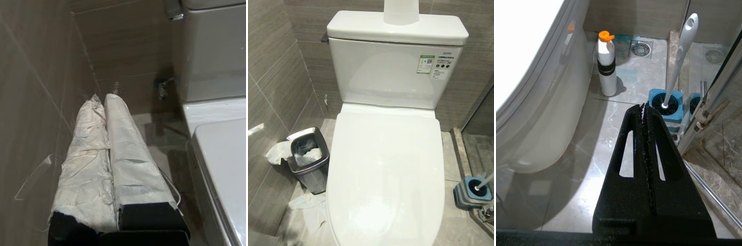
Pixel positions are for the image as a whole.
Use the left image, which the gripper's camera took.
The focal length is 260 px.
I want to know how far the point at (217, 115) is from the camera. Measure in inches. 26.1 inches
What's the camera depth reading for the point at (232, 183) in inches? 22.4 inches
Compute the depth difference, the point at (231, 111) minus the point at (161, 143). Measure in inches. -19.4 inches
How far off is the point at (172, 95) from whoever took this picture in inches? 41.9 inches
